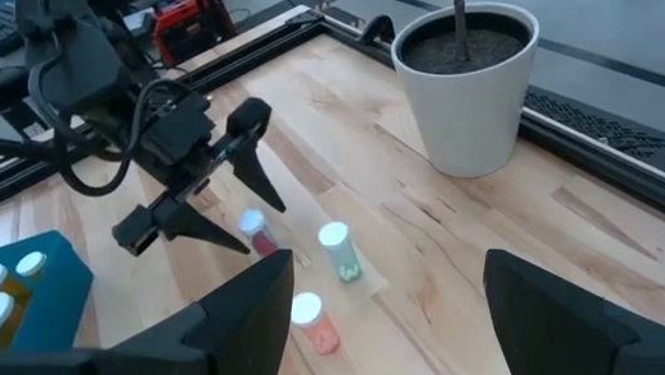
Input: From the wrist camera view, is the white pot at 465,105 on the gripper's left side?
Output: no
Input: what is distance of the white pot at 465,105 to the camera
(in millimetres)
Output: 367 millimeters
